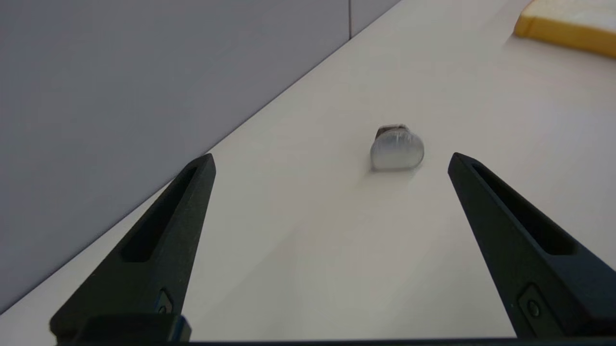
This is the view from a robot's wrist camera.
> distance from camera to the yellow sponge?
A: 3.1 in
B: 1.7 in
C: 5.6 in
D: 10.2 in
D: 10.2 in
